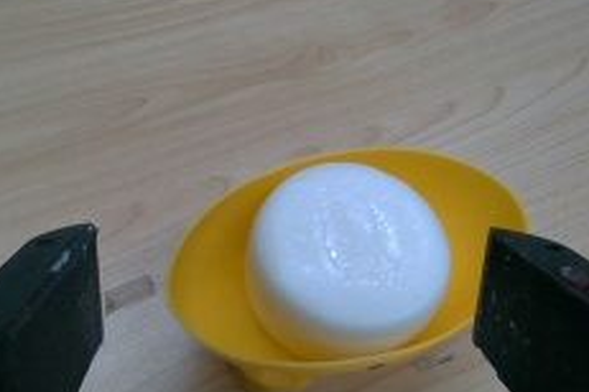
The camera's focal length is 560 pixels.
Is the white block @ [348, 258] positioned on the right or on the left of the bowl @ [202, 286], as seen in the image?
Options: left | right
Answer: right
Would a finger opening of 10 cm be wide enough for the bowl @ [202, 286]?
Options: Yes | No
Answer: Yes
